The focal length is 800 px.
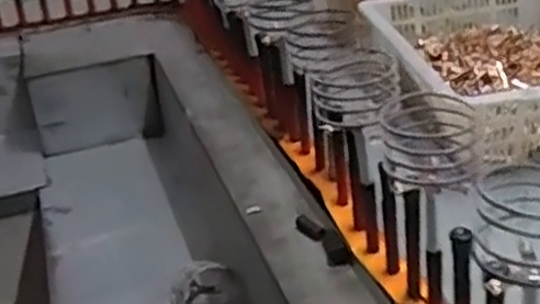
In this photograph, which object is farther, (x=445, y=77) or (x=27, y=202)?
(x=27, y=202)

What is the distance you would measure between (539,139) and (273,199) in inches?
14.66

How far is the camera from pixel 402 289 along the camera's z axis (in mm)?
853

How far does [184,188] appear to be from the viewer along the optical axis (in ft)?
4.22

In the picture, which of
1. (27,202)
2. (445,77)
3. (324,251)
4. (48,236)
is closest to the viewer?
(324,251)

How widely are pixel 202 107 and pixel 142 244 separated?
1.017 feet

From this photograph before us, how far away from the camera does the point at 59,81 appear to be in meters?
1.56

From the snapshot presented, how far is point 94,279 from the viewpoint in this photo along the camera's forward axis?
50.24 inches

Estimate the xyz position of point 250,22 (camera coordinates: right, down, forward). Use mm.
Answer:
(-25, -175, 1084)

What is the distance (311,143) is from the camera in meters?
1.11

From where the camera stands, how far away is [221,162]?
1.20 meters

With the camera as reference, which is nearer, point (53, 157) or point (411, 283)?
point (411, 283)

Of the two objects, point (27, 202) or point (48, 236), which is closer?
point (48, 236)

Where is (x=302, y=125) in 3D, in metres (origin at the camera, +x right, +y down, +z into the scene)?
(0.046, -0.037, 1.132)

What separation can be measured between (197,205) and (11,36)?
57.2cm

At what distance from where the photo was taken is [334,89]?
833 mm

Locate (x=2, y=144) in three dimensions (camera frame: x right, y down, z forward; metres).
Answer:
(-0.530, -0.015, 1.647)

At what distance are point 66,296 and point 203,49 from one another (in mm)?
513

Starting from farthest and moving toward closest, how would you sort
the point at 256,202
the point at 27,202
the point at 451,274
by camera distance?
the point at 27,202 → the point at 256,202 → the point at 451,274

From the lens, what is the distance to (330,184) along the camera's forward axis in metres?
1.02

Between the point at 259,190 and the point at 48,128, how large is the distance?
0.70m

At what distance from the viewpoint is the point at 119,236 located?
132.4cm

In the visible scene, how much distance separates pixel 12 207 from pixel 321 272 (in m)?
0.80
